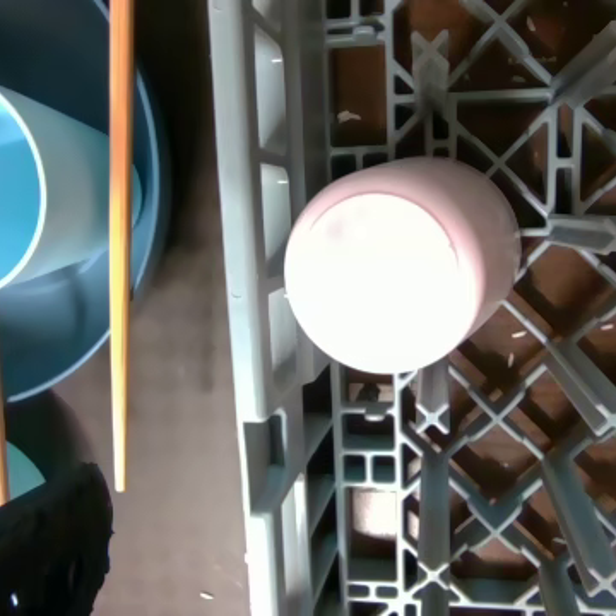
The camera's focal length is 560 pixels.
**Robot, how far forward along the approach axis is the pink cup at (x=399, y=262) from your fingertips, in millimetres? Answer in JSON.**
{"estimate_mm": 69}

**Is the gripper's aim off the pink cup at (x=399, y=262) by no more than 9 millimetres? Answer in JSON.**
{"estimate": false}

